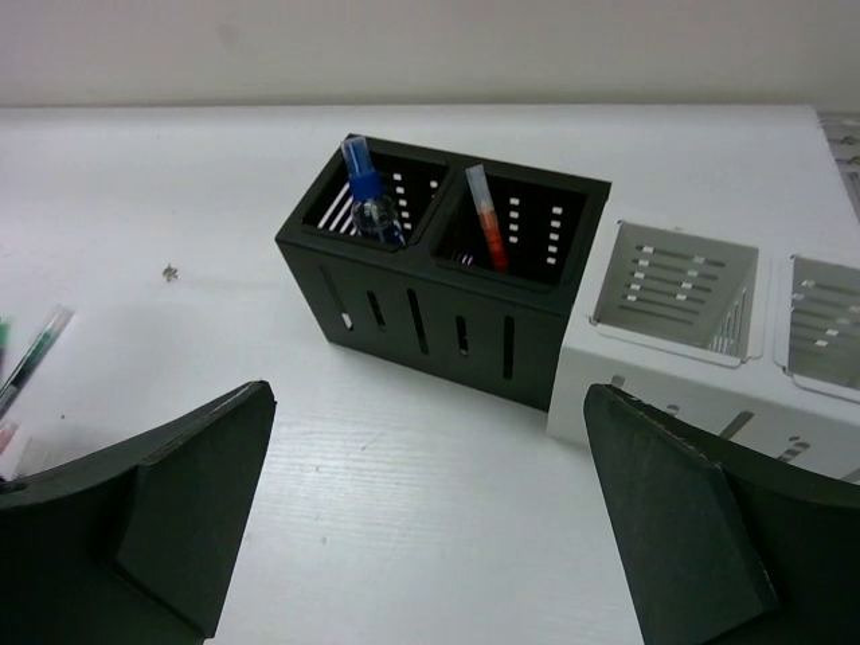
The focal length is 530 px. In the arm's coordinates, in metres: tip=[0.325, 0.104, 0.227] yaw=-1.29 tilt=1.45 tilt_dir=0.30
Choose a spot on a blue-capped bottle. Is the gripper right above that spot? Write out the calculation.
Blue-capped bottle: pixel (374, 214)
Spot straight below the gripper: (468, 553)
Offset right in the picture ≈ -0.053 m
Offset up in the picture ≈ 0.202 m
Picture right, in the arm's axes = (cos(yaw), sin(yaw)) = (cos(-1.29), sin(-1.29)) = (0.277, -0.961)
Picture up, in the arm's axes = (-sin(yaw), cos(yaw)) = (0.961, 0.277)
Move = offset right × picture right + offset up × picture up = -0.053 × (0.277, -0.961) + 0.202 × (0.961, 0.277) = (0.179, 0.107) m
Target = tip + move = (0.325, 0.104) + (0.179, 0.107) = (0.504, 0.211) m
Distance to move = √(0.179² + 0.107²) = 0.209 m
Lined up (within 0.02 m)? 0.209 ≥ 0.02, so no
